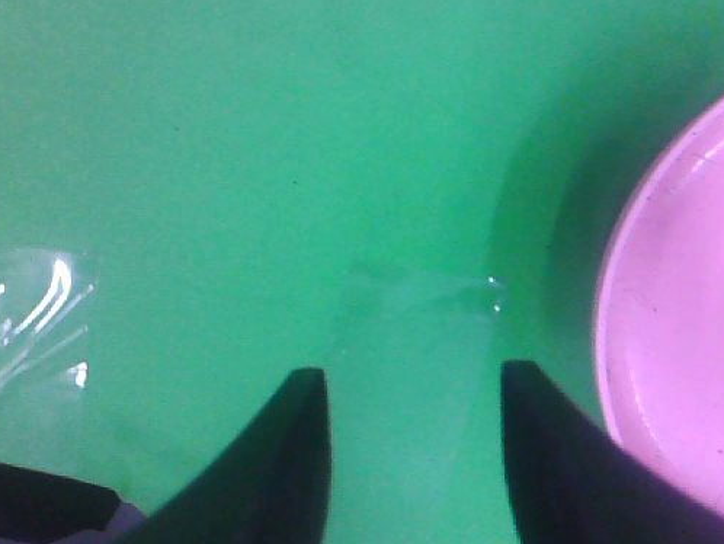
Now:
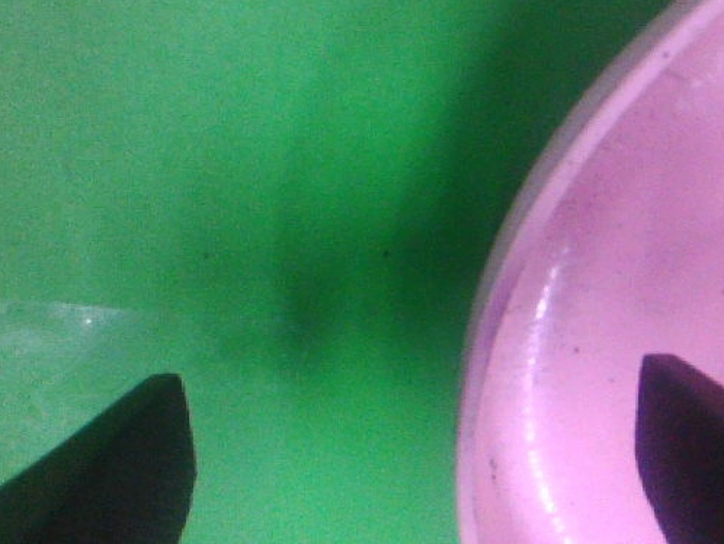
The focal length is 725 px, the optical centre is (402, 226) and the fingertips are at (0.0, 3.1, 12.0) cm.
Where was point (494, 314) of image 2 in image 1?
[610, 279]
